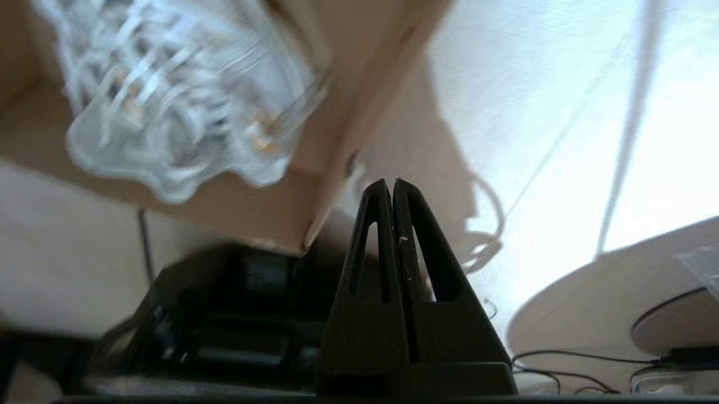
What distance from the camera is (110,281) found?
2.492 feet

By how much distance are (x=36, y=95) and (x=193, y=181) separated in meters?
0.22

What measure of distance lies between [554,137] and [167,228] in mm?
590

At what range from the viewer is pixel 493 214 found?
0.50 m

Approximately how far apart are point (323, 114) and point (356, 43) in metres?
0.09

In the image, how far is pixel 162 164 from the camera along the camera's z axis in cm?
30.8

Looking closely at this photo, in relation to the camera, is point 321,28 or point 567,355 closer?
point 321,28

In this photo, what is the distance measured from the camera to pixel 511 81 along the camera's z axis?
0.35m

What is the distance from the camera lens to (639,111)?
35.8 centimetres

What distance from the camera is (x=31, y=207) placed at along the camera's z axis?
594 millimetres

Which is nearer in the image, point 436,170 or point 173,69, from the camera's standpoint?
point 173,69

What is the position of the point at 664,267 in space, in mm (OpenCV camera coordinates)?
(454, 96, 537)

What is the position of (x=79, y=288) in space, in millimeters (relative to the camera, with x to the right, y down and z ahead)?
(-629, 188, 802)

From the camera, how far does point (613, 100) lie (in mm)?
351

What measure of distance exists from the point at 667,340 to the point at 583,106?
58.0cm

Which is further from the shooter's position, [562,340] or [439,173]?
[562,340]

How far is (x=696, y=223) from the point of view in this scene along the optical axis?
0.47 metres

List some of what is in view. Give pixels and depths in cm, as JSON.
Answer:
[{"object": "shoes", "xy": [168, 95], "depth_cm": 26.5}]
